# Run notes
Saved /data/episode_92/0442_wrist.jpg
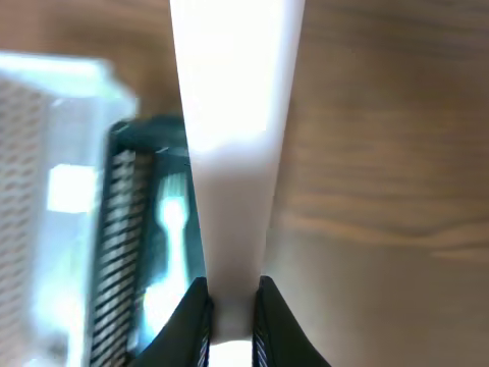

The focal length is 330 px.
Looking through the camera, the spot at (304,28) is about 328mm away.
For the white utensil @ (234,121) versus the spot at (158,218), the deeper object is the spot at (158,218).
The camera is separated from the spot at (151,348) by 61mm.
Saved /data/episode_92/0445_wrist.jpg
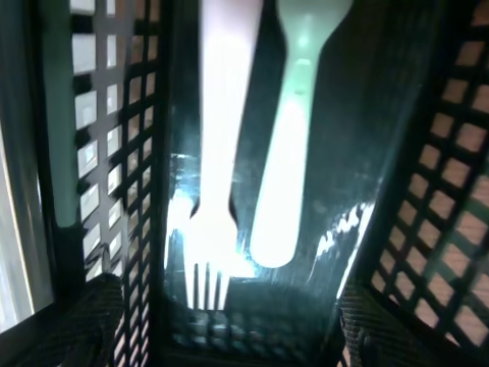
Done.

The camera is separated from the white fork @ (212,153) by 145mm.
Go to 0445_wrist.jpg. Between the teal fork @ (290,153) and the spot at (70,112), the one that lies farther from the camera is the teal fork @ (290,153).
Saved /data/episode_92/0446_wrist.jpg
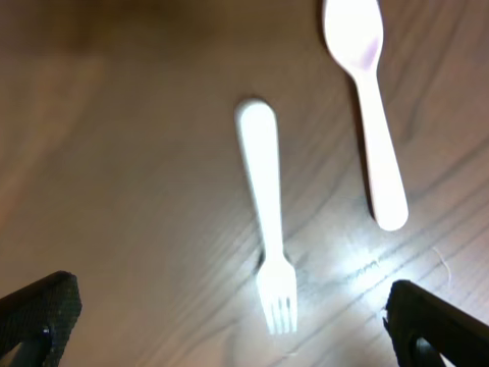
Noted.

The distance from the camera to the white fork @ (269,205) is 225mm.
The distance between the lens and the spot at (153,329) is 249mm.
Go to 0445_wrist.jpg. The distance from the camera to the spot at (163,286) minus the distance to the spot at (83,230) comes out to 95mm.
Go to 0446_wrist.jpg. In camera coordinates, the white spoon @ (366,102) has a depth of 209mm.
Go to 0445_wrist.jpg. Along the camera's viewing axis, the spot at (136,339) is 150mm out.
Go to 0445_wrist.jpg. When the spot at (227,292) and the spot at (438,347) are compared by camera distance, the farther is the spot at (227,292).
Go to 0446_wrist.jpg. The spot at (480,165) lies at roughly 224mm from the camera.
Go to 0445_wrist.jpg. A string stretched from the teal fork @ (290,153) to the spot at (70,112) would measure 95mm.
